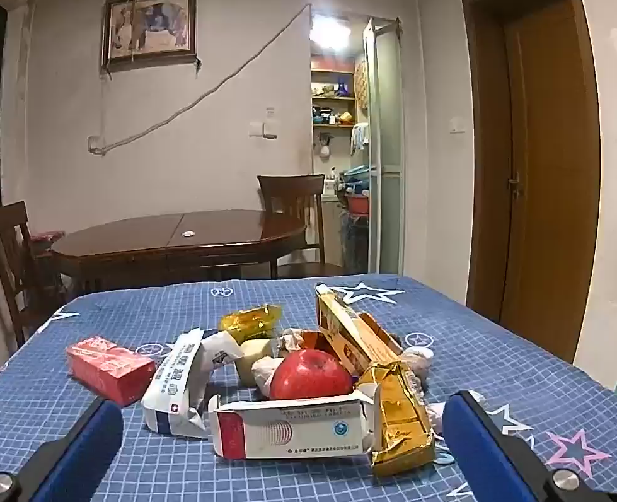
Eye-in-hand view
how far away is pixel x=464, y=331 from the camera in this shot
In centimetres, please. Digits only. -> 55.6
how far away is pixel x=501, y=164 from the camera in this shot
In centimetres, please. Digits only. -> 219.0
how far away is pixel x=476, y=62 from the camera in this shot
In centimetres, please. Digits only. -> 205.6
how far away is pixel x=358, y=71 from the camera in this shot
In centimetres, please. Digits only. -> 360.0
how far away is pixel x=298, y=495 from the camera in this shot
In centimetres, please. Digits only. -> 24.8
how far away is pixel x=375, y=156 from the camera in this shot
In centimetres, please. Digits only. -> 282.2
